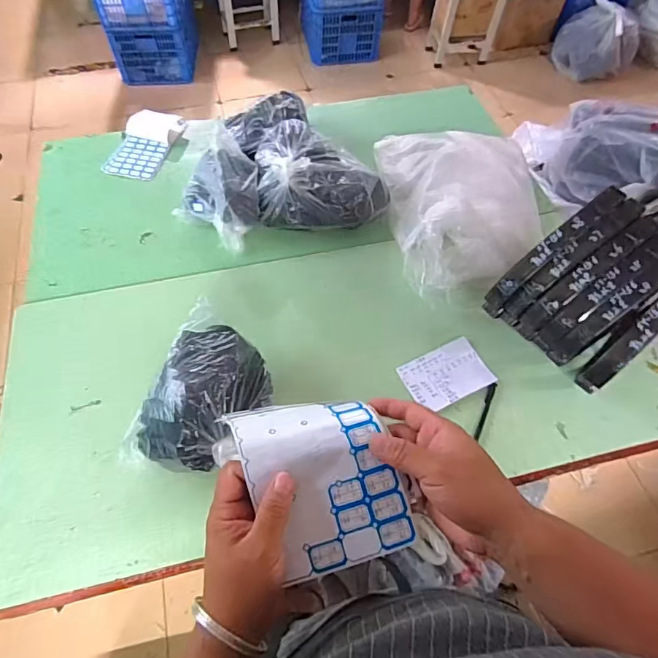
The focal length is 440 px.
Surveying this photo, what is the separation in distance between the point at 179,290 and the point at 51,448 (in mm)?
356

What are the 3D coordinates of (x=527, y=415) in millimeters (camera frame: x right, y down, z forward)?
(349, 152, 811)

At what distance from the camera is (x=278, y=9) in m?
2.393

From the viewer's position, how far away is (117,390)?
0.789m

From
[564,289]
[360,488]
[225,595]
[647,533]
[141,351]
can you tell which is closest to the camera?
[225,595]

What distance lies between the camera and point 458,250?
0.912 m

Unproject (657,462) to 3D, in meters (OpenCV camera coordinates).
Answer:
(1.060, 0.428, 1.506)

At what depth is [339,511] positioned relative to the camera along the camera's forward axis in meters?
0.363

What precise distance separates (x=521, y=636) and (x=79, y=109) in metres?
2.806

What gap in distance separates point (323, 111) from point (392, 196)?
43.2 cm

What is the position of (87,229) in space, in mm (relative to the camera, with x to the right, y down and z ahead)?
(-540, -223, 963)

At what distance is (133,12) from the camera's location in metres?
2.016

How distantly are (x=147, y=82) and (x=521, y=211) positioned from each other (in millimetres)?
2211

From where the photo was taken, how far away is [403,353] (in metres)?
0.851

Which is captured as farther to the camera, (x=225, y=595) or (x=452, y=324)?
(x=452, y=324)

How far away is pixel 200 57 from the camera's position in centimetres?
242.0

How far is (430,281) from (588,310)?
0.868 ft

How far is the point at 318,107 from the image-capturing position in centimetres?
125.6

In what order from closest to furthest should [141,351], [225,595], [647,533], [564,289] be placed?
[225,595]
[564,289]
[141,351]
[647,533]

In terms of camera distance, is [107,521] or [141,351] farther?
[141,351]

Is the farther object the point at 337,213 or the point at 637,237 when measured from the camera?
the point at 337,213

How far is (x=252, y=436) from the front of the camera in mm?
373

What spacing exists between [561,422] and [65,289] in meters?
0.988
